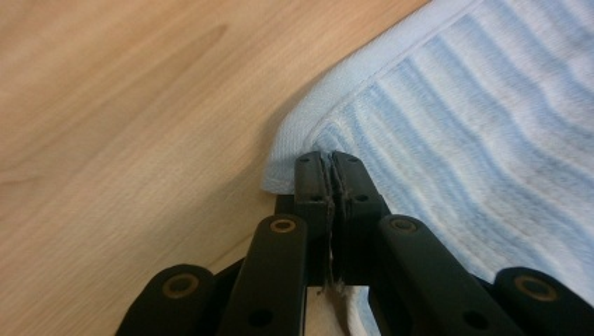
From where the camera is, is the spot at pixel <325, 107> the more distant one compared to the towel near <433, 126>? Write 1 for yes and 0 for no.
0
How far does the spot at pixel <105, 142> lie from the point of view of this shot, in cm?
11.9 centimetres from the camera.
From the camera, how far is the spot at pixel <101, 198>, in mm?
Looks like 116 millimetres.
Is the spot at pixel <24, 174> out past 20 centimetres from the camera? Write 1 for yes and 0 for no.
0
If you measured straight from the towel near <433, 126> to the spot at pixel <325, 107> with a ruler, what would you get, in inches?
About 2.1 inches apart.
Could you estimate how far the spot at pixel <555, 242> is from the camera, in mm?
The depth is 128 millimetres.
